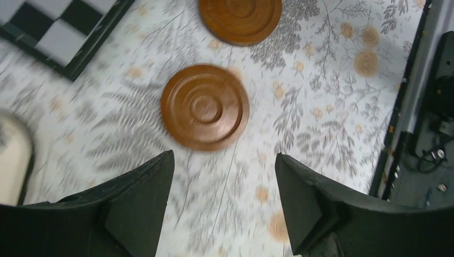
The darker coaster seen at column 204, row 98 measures 4.2 in across.
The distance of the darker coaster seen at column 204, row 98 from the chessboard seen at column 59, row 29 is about 6.9 in.
